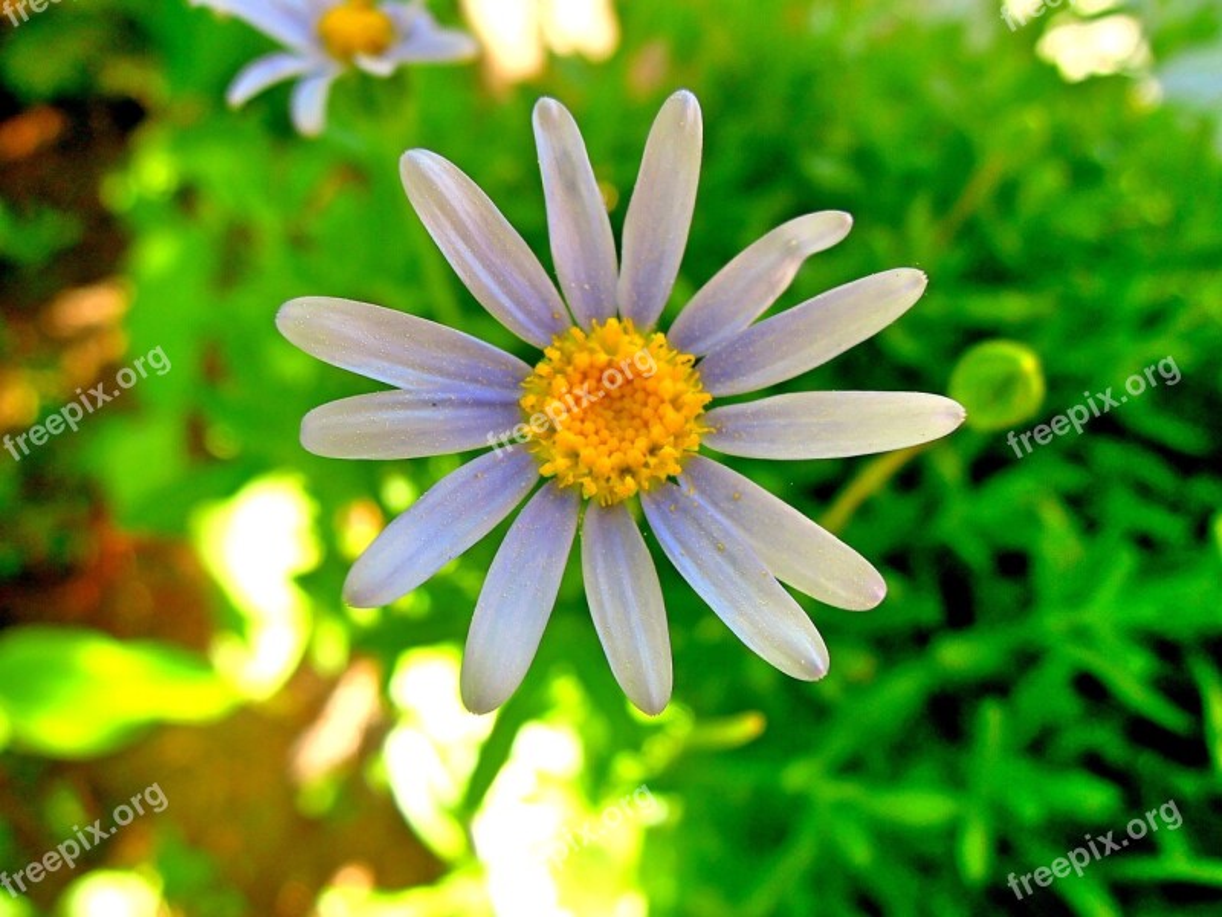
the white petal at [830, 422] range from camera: 7 centimetres
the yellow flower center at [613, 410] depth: 8 centimetres
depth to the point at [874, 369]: 11 centimetres
